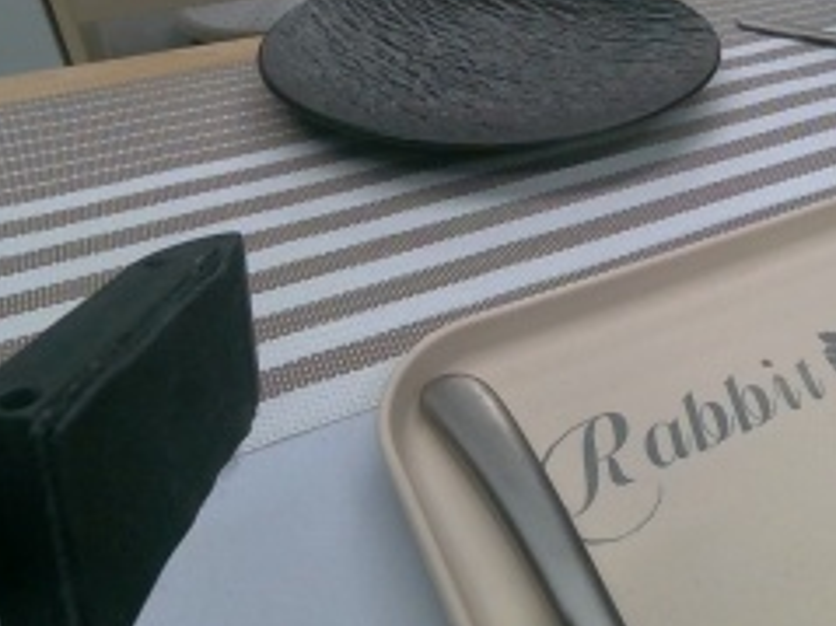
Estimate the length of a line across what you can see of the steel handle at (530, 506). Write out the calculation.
Real size: about 1.3 cm
Edge pixels: (504, 524), (554, 492)
Size in the image = sqrt((554 - 504)^2 + (524 - 492)^2) = 59 px
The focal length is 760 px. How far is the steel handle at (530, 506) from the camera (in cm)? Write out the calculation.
Distance from the camera = focal length * real size / size in the image = 760 * 1.3 / 59 = 16.7 cm
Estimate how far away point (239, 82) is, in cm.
36.4
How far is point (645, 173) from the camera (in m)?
0.292
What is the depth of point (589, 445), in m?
0.185
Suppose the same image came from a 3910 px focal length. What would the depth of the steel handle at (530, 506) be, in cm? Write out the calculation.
Distance from the camera = focal length * real size / size in the image = 3910 * 1.3 / 59 = 86.2 cm
